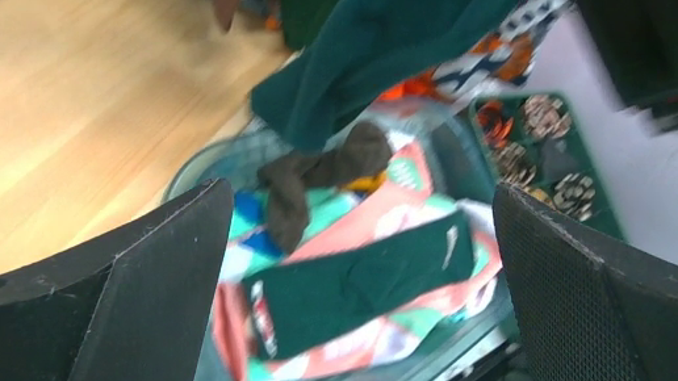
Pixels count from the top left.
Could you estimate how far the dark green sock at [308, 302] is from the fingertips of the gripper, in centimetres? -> 33.4cm
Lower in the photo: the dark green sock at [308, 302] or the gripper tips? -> the dark green sock at [308, 302]
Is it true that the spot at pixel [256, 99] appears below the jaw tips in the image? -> no
